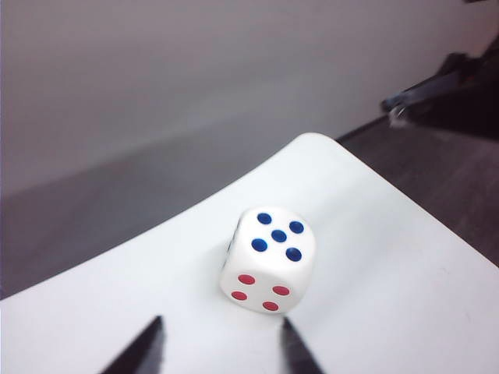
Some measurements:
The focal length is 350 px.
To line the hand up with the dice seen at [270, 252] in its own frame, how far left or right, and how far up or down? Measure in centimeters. 2.1 to the right and 13.0 down
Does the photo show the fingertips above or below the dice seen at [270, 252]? below
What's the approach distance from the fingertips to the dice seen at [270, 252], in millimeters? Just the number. 190
